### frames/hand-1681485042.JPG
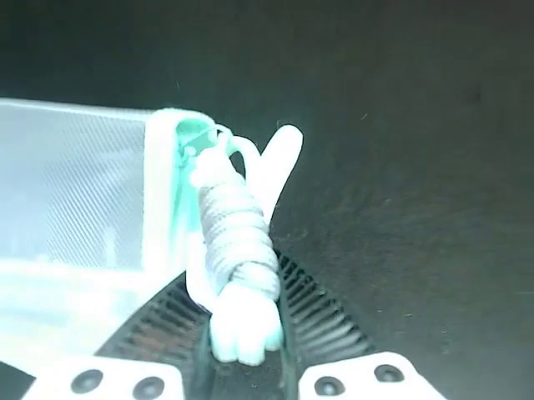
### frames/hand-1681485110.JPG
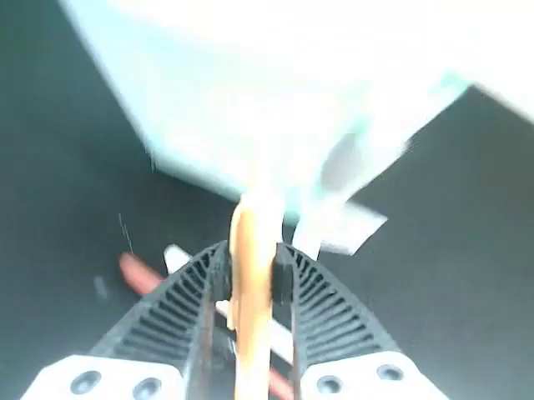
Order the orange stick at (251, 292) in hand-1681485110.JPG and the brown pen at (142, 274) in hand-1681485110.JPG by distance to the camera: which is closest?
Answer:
orange stick
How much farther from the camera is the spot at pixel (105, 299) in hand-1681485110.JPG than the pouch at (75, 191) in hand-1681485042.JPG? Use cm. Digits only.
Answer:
3
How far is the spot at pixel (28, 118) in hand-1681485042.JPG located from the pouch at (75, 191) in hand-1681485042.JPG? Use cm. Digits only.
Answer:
5
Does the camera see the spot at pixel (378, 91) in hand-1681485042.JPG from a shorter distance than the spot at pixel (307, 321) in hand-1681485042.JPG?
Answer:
no
